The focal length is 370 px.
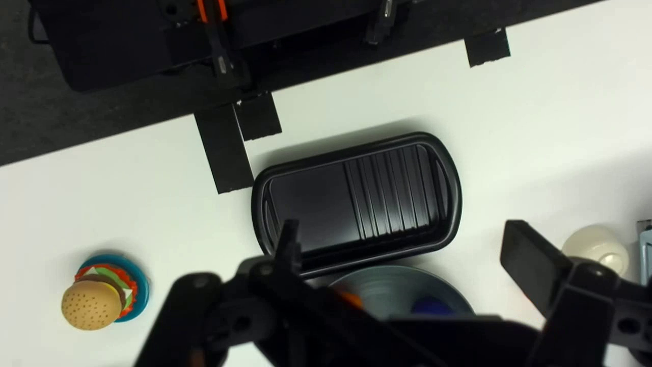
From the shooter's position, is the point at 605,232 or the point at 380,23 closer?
the point at 380,23

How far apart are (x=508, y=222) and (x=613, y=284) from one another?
4.8 centimetres

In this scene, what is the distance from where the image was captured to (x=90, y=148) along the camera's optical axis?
47.5 centimetres

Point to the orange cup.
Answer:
(351, 298)

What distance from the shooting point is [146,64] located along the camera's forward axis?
44.0cm

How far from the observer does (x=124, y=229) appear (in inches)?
19.55

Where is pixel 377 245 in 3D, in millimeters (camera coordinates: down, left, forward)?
(80, -65, 490)

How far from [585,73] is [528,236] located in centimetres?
41.9

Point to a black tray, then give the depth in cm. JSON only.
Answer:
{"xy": [357, 199], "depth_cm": 47.7}

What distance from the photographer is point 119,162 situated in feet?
1.570

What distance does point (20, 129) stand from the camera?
1349 mm

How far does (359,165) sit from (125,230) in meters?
0.322

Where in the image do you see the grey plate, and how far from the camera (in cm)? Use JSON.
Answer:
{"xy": [389, 285], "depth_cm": 50.4}

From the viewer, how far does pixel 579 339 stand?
0.079 meters

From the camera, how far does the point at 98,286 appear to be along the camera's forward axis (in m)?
0.454

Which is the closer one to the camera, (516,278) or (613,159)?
(516,278)

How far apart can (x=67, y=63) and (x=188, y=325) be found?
47.7 centimetres

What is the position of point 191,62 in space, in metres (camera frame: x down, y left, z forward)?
(-0.143, 0.159, 0.440)

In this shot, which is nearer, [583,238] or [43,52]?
[583,238]

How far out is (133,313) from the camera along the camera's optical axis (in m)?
0.508
